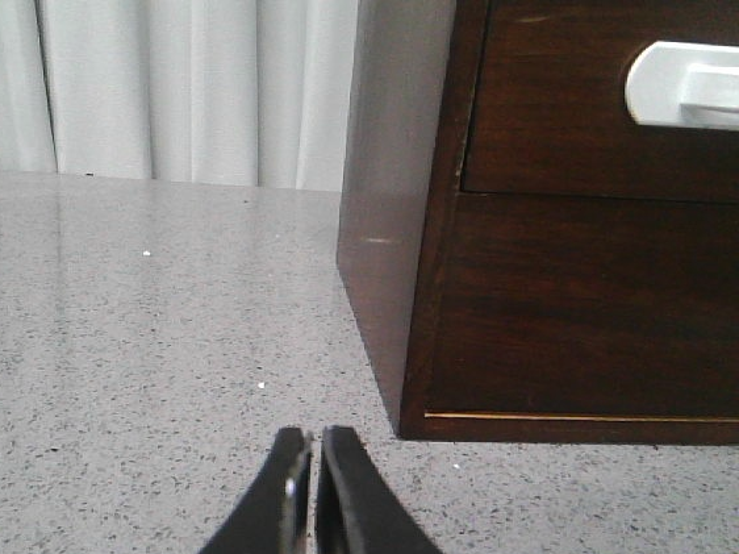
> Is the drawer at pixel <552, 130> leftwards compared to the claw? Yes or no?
no
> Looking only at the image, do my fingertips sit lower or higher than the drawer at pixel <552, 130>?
lower
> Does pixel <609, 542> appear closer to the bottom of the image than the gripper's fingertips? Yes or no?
yes
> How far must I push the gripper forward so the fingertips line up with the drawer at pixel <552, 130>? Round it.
16 cm
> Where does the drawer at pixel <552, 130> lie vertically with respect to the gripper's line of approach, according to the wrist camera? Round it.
up by 4 cm
